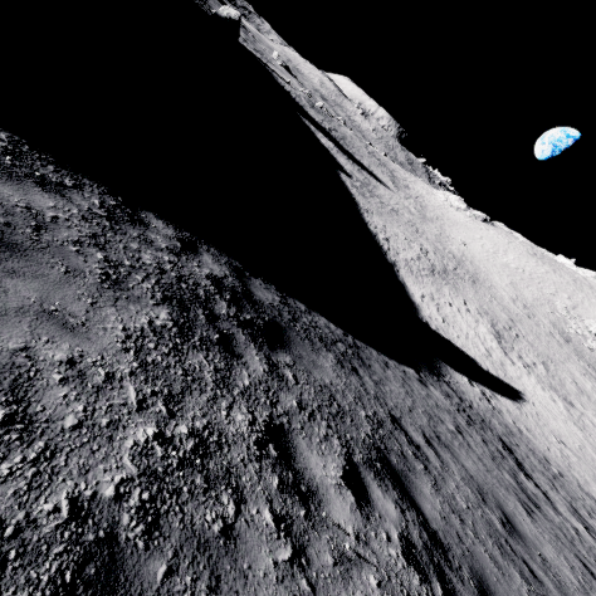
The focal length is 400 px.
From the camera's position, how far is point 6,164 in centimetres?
410

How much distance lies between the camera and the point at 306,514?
3245 mm

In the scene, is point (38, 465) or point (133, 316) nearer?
point (38, 465)

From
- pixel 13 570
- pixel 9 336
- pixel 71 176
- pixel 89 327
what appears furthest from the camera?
pixel 71 176

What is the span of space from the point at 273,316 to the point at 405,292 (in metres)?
25.8

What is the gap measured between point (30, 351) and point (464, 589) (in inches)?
177

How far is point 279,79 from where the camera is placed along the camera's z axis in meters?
70.1

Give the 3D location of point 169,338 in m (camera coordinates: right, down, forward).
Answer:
(-1.21, 0.38, 3.82)

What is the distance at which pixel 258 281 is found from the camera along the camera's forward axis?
7944 millimetres

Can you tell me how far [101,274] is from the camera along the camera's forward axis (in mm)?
3812

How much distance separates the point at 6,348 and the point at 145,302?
163cm

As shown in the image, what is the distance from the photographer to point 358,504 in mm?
3924

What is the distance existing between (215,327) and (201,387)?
126 cm

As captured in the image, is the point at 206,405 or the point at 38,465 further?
the point at 206,405

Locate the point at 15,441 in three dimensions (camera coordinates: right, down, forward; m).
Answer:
(-1.40, 0.71, 2.04)

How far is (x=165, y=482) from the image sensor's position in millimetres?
2524

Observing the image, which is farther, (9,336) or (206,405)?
(206,405)

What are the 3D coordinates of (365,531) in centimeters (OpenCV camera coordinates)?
(61, 209, 365)

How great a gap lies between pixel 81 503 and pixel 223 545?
2.92ft

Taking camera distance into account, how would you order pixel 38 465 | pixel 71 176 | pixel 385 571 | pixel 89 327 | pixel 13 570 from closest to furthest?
pixel 13 570 → pixel 38 465 → pixel 89 327 → pixel 385 571 → pixel 71 176

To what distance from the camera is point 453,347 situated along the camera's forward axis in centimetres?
2721

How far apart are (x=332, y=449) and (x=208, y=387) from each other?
1.66m

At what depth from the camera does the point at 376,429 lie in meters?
6.12
